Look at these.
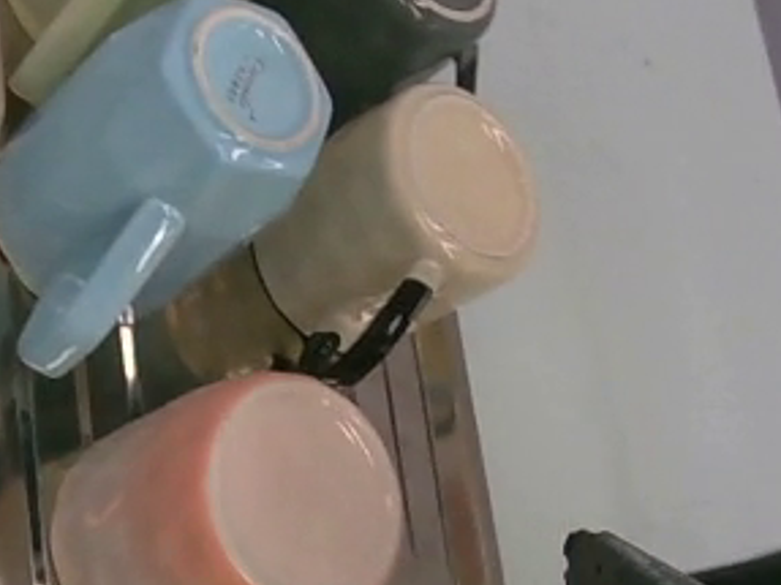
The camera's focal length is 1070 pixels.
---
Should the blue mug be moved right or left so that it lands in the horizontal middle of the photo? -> right
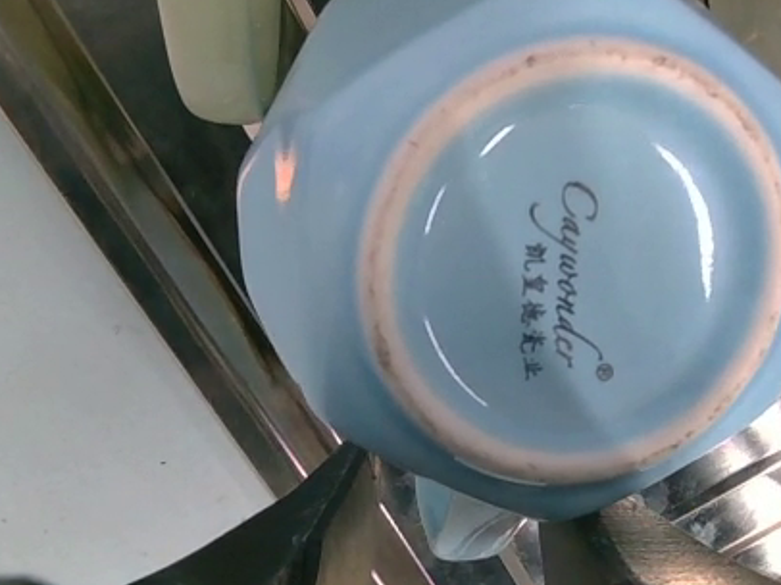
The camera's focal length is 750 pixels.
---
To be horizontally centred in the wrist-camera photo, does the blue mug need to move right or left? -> left
